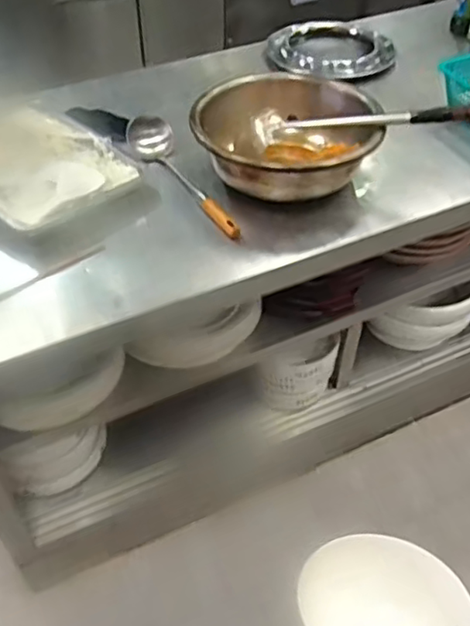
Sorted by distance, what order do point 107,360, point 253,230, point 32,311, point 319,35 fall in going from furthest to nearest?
point 319,35 > point 107,360 > point 253,230 > point 32,311

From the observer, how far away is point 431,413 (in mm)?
1854

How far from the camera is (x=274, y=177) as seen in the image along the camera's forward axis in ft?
3.700

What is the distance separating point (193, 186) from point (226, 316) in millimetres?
294

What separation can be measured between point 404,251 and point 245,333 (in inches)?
17.19

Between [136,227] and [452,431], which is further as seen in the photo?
[452,431]

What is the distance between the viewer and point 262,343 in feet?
4.557

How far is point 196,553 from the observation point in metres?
1.511

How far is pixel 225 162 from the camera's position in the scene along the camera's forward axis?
3.688 feet

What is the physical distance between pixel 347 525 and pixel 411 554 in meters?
1.160

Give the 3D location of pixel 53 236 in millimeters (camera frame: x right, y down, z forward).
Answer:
(-318, -134, 1074)

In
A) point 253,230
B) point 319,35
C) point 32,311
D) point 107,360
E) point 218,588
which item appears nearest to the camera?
point 32,311

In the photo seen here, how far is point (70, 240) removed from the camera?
42.21 inches

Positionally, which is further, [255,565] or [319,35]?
[319,35]

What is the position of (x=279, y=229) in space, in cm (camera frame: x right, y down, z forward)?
(8.0, -15.2, 114.0)

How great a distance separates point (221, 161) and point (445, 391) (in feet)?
3.629

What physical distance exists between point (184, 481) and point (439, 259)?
83.6 centimetres

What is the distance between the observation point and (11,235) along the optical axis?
1.081m

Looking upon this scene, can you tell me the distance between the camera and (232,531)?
1529 millimetres

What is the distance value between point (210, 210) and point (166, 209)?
0.084 meters

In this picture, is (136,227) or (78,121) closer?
(136,227)

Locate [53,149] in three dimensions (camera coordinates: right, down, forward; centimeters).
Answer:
(-36.8, -33.2, 125.4)

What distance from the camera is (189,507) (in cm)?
152.1
